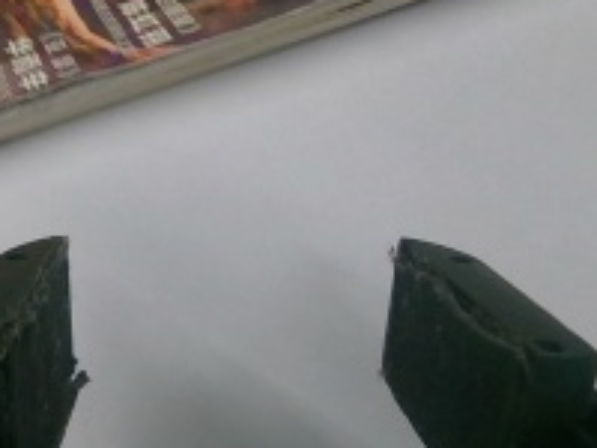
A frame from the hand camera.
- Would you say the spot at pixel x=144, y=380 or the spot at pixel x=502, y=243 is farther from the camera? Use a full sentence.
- Of the pair the spot at pixel x=144, y=380 and the spot at pixel x=502, y=243, the one farther out is the spot at pixel x=502, y=243.
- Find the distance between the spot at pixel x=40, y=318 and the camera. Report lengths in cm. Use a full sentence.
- The picture puts the spot at pixel x=40, y=318 at a depth of 7.7 centimeters.
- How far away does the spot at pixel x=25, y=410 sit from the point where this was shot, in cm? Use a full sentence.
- The spot at pixel x=25, y=410 has a depth from the camera of 6.8 centimeters.
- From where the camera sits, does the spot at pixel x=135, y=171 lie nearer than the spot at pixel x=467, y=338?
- No
